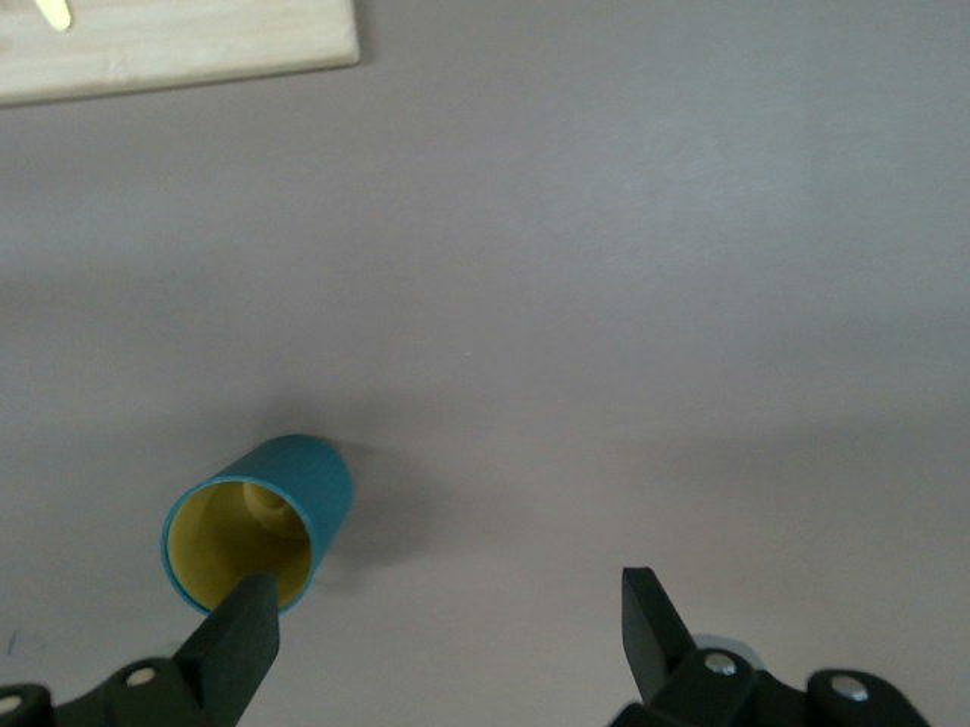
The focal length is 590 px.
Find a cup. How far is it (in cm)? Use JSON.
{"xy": [270, 514], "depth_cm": 38.6}
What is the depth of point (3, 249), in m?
0.369
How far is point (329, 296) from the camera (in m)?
0.374
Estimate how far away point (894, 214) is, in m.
0.367
